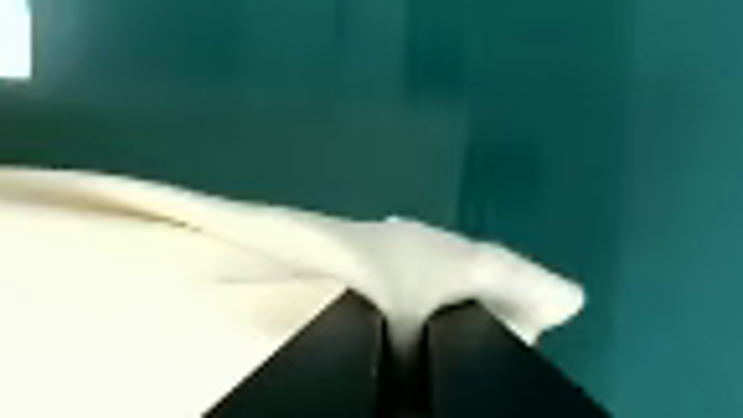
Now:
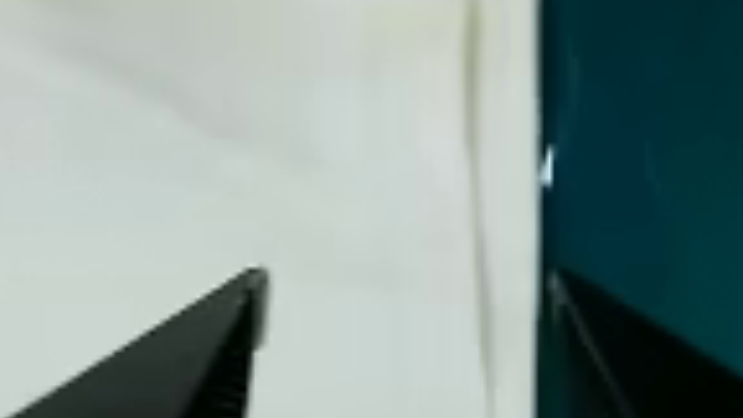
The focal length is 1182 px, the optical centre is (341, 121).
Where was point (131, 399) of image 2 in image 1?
on the gripper
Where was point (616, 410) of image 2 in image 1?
on the gripper
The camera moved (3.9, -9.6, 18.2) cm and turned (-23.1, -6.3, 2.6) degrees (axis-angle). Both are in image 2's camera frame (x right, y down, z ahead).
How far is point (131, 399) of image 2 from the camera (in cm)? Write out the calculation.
In image 1: it moves with the camera, so can't triangulate
Depth by eye: about 12.3 cm
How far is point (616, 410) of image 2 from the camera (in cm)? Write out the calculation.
In image 1: it moves with the camera, so can't triangulate
Depth by eye: about 13.4 cm
